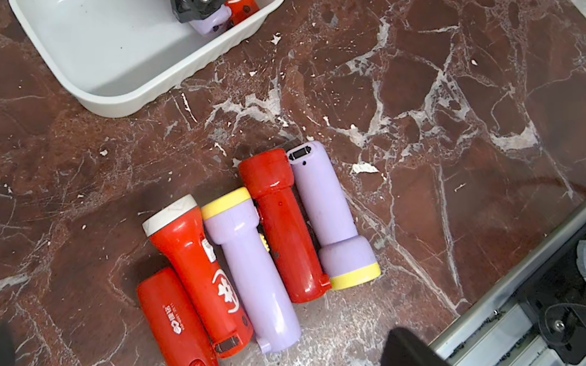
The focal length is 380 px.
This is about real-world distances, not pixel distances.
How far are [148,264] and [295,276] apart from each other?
0.407 feet

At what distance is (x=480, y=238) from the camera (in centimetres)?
45.4

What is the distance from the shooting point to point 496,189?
0.48 meters

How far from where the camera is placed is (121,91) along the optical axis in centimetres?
33.8

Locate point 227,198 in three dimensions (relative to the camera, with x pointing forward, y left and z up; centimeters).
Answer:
(31.6, 5.6, -1.2)

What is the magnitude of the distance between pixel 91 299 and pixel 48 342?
0.141 ft

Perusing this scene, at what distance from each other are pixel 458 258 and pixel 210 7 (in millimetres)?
330

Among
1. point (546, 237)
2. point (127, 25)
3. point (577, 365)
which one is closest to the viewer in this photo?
point (127, 25)

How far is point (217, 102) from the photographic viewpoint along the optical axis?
14.81 inches

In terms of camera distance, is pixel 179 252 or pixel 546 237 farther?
pixel 546 237

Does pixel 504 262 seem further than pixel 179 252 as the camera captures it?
Yes

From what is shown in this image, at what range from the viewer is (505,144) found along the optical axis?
49.5 cm

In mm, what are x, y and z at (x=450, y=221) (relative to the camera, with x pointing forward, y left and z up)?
(446, -149, -32)

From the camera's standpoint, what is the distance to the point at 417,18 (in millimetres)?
496

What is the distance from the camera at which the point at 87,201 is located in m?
0.31

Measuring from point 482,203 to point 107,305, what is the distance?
0.39 meters

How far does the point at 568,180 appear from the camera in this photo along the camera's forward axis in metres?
0.51
